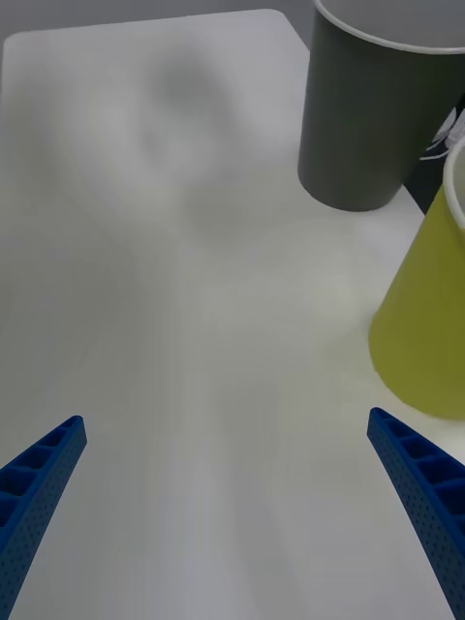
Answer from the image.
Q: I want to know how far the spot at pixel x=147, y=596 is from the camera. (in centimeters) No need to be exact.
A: 32
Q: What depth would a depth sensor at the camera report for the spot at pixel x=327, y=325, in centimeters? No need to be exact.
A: 46
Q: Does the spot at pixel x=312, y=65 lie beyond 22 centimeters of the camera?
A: Yes
